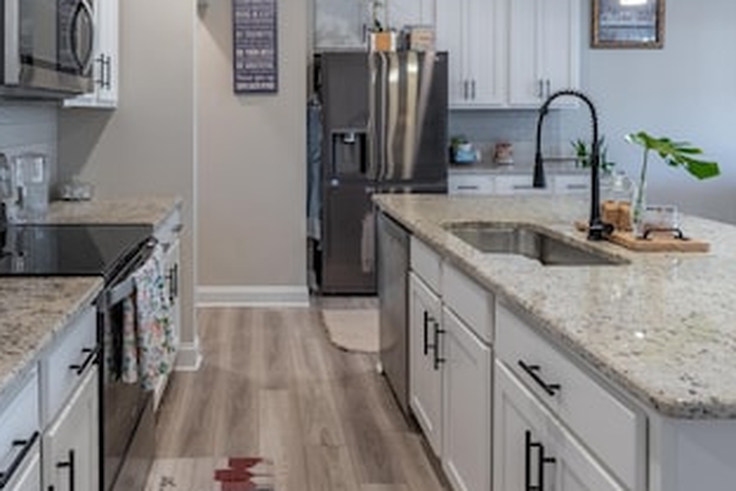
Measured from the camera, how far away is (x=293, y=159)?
502 centimetres

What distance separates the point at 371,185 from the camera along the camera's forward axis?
536 cm

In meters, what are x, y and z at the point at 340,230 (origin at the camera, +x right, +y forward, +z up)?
(-0.20, 5.39, 0.11)

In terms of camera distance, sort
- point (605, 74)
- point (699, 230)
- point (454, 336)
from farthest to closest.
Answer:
point (605, 74) → point (699, 230) → point (454, 336)

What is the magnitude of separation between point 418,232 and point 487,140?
150 inches

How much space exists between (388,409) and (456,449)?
40.1 inches

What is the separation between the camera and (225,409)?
332cm

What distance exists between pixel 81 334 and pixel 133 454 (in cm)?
80

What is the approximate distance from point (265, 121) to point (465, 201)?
184cm

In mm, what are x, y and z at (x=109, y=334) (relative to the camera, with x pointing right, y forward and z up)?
(-635, 1891, -218)

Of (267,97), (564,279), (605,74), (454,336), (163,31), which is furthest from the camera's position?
(605,74)

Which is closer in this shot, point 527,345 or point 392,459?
point 527,345

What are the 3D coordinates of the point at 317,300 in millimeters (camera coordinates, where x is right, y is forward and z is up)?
(-356, 5338, -363)

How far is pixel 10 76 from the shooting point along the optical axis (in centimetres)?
165

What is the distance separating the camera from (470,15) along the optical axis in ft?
19.4

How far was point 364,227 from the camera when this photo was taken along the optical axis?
5.35m

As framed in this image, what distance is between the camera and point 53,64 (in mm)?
1995

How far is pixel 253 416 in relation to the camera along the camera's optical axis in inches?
128

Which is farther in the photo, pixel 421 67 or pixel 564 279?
pixel 421 67

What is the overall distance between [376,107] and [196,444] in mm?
2953

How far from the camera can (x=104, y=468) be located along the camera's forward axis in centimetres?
188

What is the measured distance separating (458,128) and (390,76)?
1.23m
